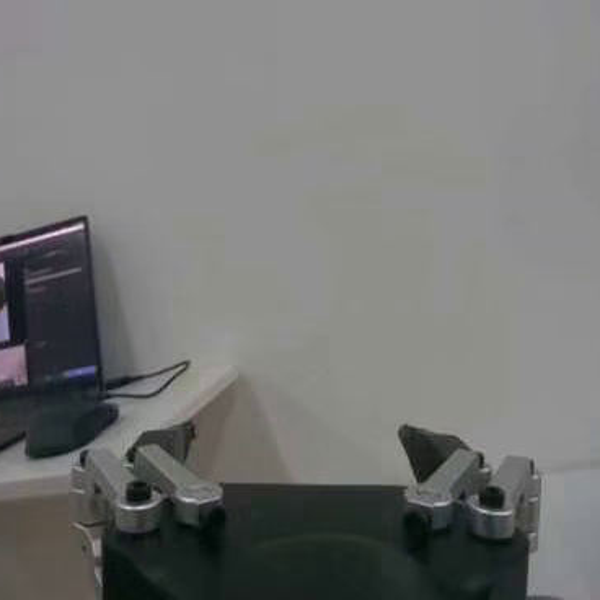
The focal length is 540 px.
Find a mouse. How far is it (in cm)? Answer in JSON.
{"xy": [69, 424], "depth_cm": 49.1}
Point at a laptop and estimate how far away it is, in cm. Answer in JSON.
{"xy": [4, 359], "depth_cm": 76.9}
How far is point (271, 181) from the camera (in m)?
0.713
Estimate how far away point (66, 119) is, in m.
0.770
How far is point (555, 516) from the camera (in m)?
0.580
